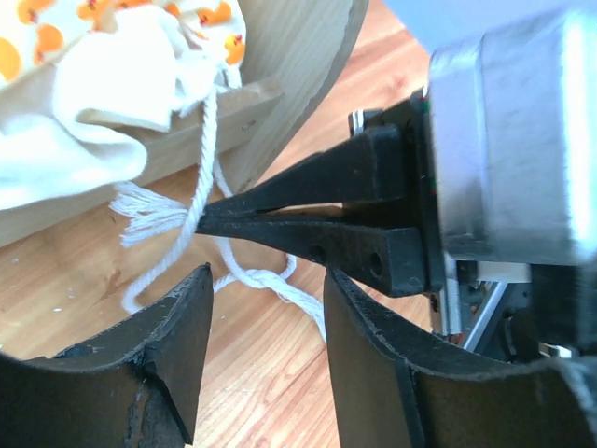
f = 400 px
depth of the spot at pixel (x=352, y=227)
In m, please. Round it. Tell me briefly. From where the picture was taken, the spot at pixel (x=352, y=227) is about 0.14 metres away.
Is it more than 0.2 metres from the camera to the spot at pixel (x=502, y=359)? yep
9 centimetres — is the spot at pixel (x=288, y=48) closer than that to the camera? nope
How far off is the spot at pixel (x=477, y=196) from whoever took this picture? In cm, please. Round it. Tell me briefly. From the viewpoint of this photo, the spot at pixel (x=477, y=196) is 8 centimetres away.
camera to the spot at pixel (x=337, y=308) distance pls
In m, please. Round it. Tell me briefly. The spot at pixel (x=337, y=308) appears at a camera distance of 0.12 metres.
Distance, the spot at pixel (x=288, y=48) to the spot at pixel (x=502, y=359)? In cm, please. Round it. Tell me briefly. Going straight from the spot at pixel (x=288, y=48) to the spot at pixel (x=502, y=359) covers 35 centimetres.
